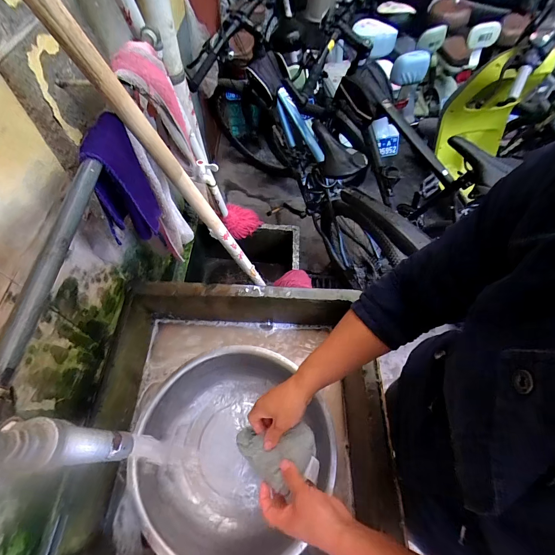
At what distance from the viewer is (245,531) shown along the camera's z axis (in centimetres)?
59.0

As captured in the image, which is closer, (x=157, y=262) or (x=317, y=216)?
(x=157, y=262)

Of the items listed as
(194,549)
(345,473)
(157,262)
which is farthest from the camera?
(157,262)

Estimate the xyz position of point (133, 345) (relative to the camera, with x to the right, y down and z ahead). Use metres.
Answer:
(-0.349, 0.165, 0.728)

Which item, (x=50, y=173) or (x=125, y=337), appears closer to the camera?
(x=50, y=173)

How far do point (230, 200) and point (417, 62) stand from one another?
43.88 inches

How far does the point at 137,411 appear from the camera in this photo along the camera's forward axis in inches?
28.29

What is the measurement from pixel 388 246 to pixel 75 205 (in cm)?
85.1

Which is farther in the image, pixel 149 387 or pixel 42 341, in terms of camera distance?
pixel 149 387

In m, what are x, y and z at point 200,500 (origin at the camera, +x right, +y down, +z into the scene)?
(-0.156, 0.455, 0.612)

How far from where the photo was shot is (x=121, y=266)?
27.25 inches

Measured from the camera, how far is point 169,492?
0.604 metres

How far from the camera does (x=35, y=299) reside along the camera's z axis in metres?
0.267

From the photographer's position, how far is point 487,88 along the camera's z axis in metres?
1.159

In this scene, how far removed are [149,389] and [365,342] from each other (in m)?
0.589

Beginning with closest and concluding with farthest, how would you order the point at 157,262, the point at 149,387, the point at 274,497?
the point at 274,497
the point at 149,387
the point at 157,262

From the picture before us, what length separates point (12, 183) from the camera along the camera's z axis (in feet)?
1.256

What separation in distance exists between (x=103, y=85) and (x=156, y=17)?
492mm

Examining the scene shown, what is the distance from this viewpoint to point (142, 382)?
75.7 centimetres

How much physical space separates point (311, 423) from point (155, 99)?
0.745 metres

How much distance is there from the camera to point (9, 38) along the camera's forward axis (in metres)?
0.384

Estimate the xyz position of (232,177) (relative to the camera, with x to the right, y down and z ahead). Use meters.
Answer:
(-0.273, -0.603, 1.811)

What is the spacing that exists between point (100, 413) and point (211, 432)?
236mm
